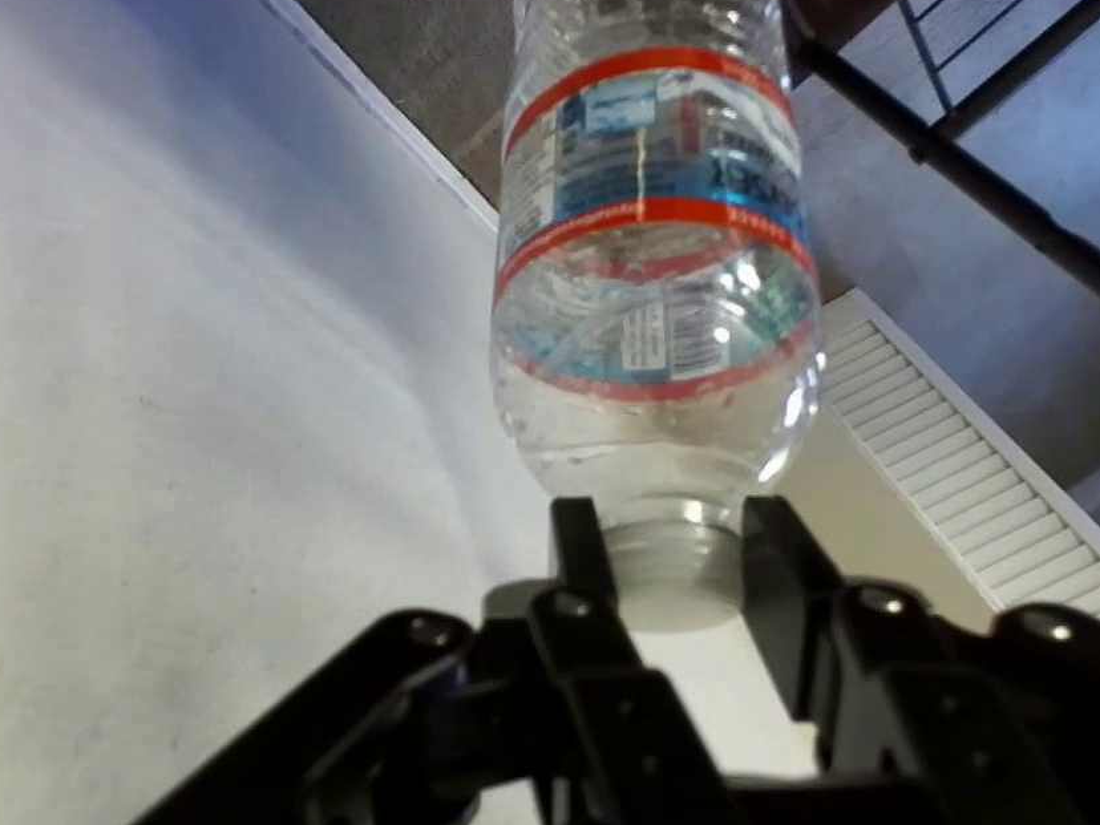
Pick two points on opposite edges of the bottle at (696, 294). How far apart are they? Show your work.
Actual span ≈ 6.1 cm
Opposite edges: (494, 294), (819, 294)
Apparent span = 819 - 494 = 325 px
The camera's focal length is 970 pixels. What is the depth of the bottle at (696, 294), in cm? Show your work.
Depth = focal length * actual span / apparent span = 970 * 6.1 / 325 = 18.2 cm
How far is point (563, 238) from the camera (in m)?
0.182
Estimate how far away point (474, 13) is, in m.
1.288
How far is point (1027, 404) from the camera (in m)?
2.554
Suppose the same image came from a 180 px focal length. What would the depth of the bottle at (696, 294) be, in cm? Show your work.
Depth = focal length * actual span / apparent span = 180 * 6.1 / 325 = 3.4 cm
